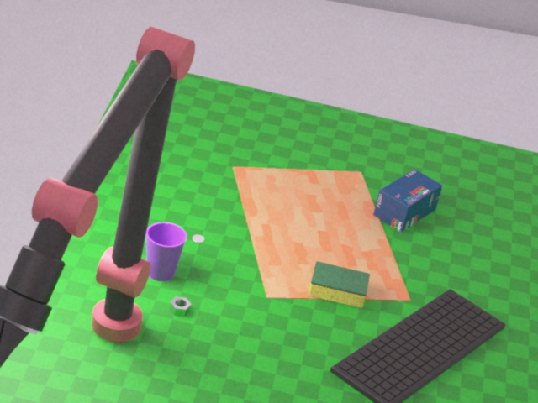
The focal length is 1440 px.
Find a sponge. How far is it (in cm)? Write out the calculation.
Pixel: (339, 284)
Opposite edges: (311, 278), (366, 291)
Size in pixels = √((366 - 311)² + (291 - 278)²) = 57 px
True size ≈ 10.3 cm
Depth = focal length × true size / size in pixels = 1440 × 10.3 / 57 = 260.2 cm
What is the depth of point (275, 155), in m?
3.019
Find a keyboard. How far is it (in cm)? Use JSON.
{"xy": [418, 348], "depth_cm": 254.9}
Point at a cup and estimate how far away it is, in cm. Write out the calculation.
Pixel: (164, 249)
Opposite edges: (166, 222), (166, 280)
Size in pixels = 280 - 222 = 58 px
True size ≈ 10.5 cm
Depth = focal length × true size / size in pixels = 1440 × 10.5 / 58 = 260.7 cm
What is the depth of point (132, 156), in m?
2.304
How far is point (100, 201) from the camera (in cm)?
278.4
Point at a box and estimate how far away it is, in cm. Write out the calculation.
Pixel: (407, 200)
Opposite edges: (379, 218), (435, 181)
Size in pixels = √((435 - 379)² + (218 - 181)²) = 67 px
True size ≈ 14.2 cm
Depth = focal length × true size / size in pixels = 1440 × 14.2 / 67 = 305.2 cm
